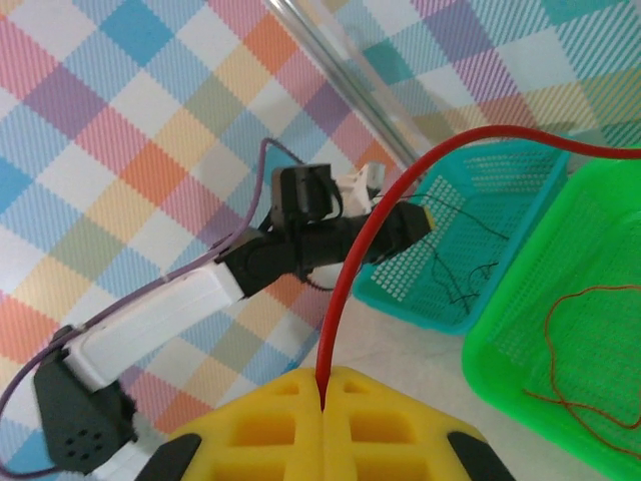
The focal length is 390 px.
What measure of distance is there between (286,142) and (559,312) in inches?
22.86

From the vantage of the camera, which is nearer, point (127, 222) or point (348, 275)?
point (348, 275)

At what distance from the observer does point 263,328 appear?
0.859 meters

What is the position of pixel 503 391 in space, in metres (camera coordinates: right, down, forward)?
(0.218, 0.173, 0.453)

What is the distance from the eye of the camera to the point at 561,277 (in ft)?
1.685

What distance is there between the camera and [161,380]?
77.2 centimetres

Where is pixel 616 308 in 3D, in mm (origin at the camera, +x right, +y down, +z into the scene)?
(366, 81, 475)

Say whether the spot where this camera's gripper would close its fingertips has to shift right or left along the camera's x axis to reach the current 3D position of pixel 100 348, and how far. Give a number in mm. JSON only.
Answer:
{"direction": "left", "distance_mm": 215}

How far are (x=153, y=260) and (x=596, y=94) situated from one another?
0.761 meters

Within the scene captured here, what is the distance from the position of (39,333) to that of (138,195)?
0.944 ft

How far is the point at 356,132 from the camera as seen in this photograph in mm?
906

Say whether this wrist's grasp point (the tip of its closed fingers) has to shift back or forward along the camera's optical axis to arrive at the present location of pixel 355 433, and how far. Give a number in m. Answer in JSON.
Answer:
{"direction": "back", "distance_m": 0.022}

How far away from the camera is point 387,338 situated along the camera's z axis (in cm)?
71.9

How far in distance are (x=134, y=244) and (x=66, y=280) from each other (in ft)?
0.411

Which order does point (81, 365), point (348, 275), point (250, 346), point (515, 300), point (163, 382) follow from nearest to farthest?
1. point (348, 275)
2. point (81, 365)
3. point (515, 300)
4. point (163, 382)
5. point (250, 346)

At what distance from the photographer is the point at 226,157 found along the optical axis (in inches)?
30.56

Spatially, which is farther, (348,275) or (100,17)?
(100,17)

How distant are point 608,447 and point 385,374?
1.067 feet

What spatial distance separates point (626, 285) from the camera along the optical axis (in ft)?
1.588

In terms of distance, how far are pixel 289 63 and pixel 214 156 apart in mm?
253

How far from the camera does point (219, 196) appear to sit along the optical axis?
30.72 inches

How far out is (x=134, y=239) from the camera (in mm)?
718

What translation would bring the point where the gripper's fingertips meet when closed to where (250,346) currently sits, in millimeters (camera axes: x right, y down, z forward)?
(-142, 191, 759)

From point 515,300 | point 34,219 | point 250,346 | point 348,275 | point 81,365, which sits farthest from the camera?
point 250,346

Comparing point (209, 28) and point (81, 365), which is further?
point (209, 28)

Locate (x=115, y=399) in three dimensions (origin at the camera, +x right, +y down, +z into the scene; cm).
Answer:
(-21.4, 16.8, 41.6)

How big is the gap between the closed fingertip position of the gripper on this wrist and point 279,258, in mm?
342
